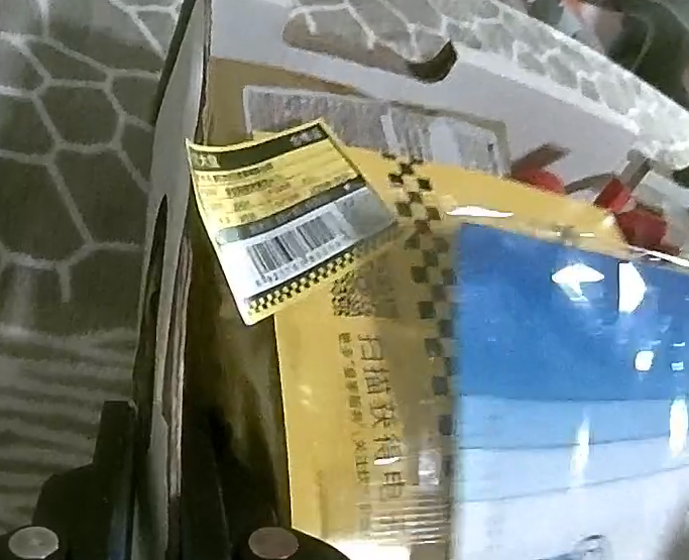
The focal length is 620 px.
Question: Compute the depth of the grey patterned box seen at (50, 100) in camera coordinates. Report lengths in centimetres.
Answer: 17.4 centimetres

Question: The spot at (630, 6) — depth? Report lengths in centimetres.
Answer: 83.5 centimetres

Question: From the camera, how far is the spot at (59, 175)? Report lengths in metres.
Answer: 0.165 metres

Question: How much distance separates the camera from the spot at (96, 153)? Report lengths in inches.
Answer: 6.8 inches

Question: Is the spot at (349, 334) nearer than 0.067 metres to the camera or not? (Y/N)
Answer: N

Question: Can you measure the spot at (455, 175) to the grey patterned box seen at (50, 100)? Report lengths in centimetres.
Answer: 12.4 centimetres

